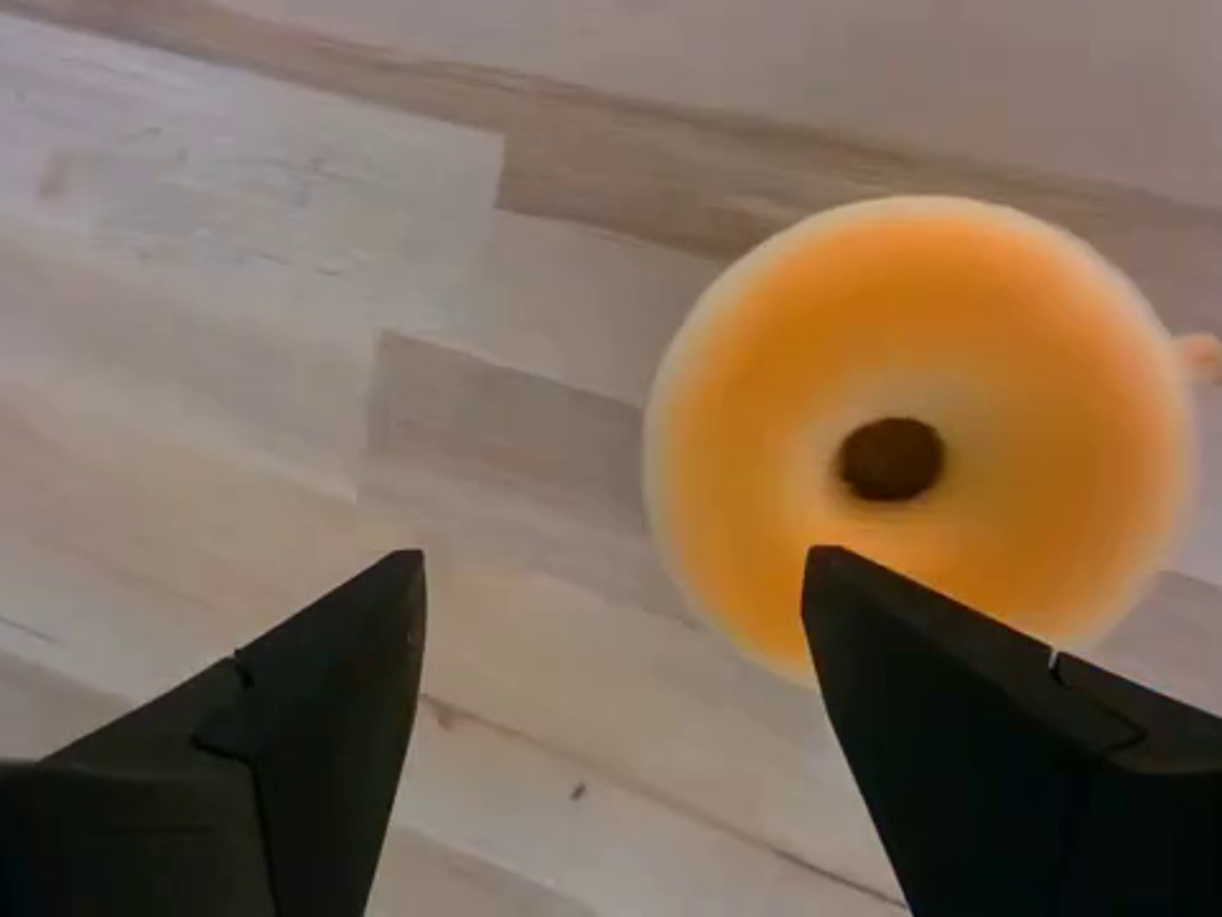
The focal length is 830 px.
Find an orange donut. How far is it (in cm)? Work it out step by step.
Pixel: (917, 436)
Edge pixels: (644, 463), (1187, 396)
Size in the image = √((1187 - 644)² + (463 - 396)²) = 547 px
Physical size ≈ 8.3 cm
Depth = focal length · physical size / size in the image = 830 · 8.3 / 547 = 12.6 cm
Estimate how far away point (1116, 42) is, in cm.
12.7
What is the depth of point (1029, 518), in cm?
12.9
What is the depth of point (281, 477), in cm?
20.1
